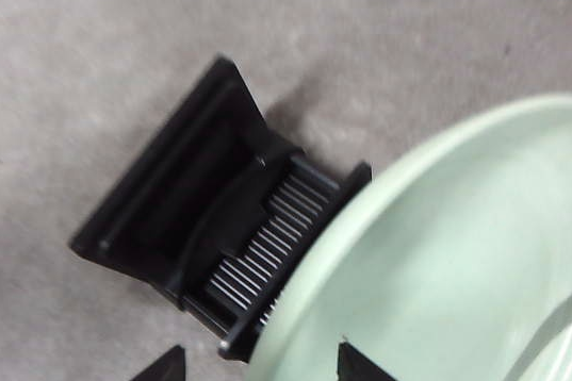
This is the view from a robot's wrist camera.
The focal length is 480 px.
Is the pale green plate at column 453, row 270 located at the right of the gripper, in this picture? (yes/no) Yes
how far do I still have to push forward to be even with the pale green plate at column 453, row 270 Approximately 1.9 in
